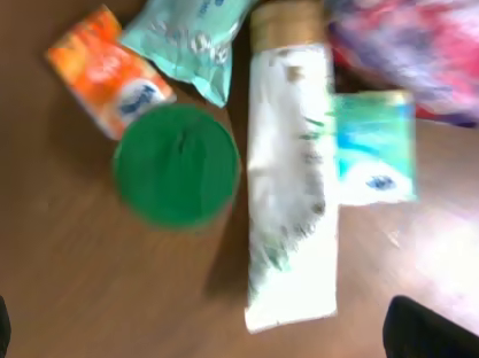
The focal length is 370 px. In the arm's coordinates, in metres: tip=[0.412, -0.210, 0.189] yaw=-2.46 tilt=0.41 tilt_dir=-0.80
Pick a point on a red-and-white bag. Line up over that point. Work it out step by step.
Red-and-white bag: pixel (448, 37)
Going straight down, the gripper lands at: (203, 219)
Gap right in the image: about 0.150 m
Gap up in the image: about 0.119 m
Image right, in the arm's axes = (cos(yaw), sin(yaw)) = (cos(-2.46), sin(-2.46)) = (-0.777, -0.630)
Image up, in the arm's axes = (-sin(yaw), cos(yaw)) = (0.630, -0.777)
Move = gap right * image right + gap up * image up = 0.150 * (-0.777, -0.630) + 0.119 * (0.630, -0.777) = (-0.042, -0.187) m
Goal = tip + move = (0.412, -0.210) + (-0.042, -0.187) = (0.370, -0.397) m
Length of the move = sqrt((-0.042)^2 + (-0.187)^2) = 0.192 m
Lined up already (within 0.02 m)? 0.192 >= 0.02, so no
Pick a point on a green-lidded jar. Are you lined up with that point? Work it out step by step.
Green-lidded jar: pixel (175, 164)
Going straight down, the gripper lands at: (203, 219)
Gap right in the image: about -0.013 m
Gap up in the image: about 0.041 m
Image right, in the arm's axes = (cos(yaw), sin(yaw)) = (cos(-2.46), sin(-2.46)) = (-0.777, -0.630)
Image up, in the arm's axes = (-sin(yaw), cos(yaw)) = (0.630, -0.777)
Move = gap right * image right + gap up * image up = -0.013 * (-0.777, -0.630) + 0.041 * (0.630, -0.777) = (0.036, -0.024) m
Goal = tip + move = (0.412, -0.210) + (0.036, -0.024) = (0.448, -0.234) m
Length of the move = sqrt(0.036^2 + (-0.024)^2) = 0.043 m
Lined up (within 0.02 m)? 0.043 >= 0.02, so no
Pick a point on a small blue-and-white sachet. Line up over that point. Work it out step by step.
Small blue-and-white sachet: pixel (378, 147)
Going straight down, the gripper lands at: (203, 219)
Gap right in the image: about 0.121 m
Gap up in the image: about 0.054 m
Image right, in the arm's axes = (cos(yaw), sin(yaw)) = (cos(-2.46), sin(-2.46)) = (-0.777, -0.630)
Image up, in the arm's axes = (-sin(yaw), cos(yaw)) = (0.630, -0.777)
Move = gap right * image right + gap up * image up = 0.121 * (-0.777, -0.630) + 0.054 * (0.630, -0.777) = (-0.060, -0.118) m
Goal = tip + move = (0.412, -0.210) + (-0.060, -0.118) = (0.352, -0.328) m
Length of the move = sqrt((-0.060)^2 + (-0.118)^2) = 0.132 m
Lined up already (within 0.02 m)? 0.132 >= 0.02, so no
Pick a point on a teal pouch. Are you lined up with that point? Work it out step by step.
Teal pouch: pixel (195, 32)
Going straight down, the gripper lands at: (203, 219)
Gap right in the image: about -0.005 m
Gap up in the image: about 0.129 m
Image right, in the arm's axes = (cos(yaw), sin(yaw)) = (cos(-2.46), sin(-2.46)) = (-0.777, -0.630)
Image up, in the arm's axes = (-sin(yaw), cos(yaw)) = (0.630, -0.777)
Move = gap right * image right + gap up * image up = -0.005 * (-0.777, -0.630) + 0.129 * (0.630, -0.777) = (0.085, -0.097) m
Goal = tip + move = (0.412, -0.210) + (0.085, -0.097) = (0.497, -0.307) m
Length of the move = sqrt(0.085^2 + (-0.097)^2) = 0.129 m
Lined up (within 0.02 m)? 0.129 >= 0.02, so no
